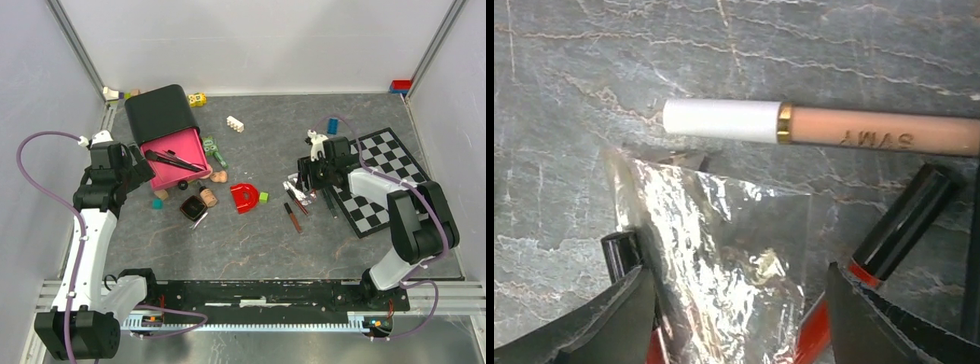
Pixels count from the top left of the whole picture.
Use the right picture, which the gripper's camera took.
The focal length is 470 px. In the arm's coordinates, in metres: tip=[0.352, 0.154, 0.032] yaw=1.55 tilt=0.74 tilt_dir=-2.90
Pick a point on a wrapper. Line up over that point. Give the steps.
Wrapper: pixel (721, 233)
Going straight down, the gripper lands at: (753, 261)
Gap right in the picture: about -0.011 m
Gap up in the picture: about 0.010 m
Picture right, in the arm's axes = (cos(yaw), sin(yaw)) = (cos(1.55), sin(1.55)) = (0.021, 1.000)
Picture up, in the arm's axes = (-sin(yaw), cos(yaw)) = (-1.000, 0.021)
Move = gap right * picture right + gap up * picture up = -0.011 * (0.021, 1.000) + 0.010 * (-1.000, 0.021) = (-0.010, -0.011) m
New position = tip + move = (0.352, 0.154) + (-0.010, -0.011) = (0.342, 0.143) m
Distance to move = sqrt((-0.010)^2 + (-0.011)^2) = 0.015 m
Lined up before the move (within 0.02 m)? 0.015 < 0.02, so yes
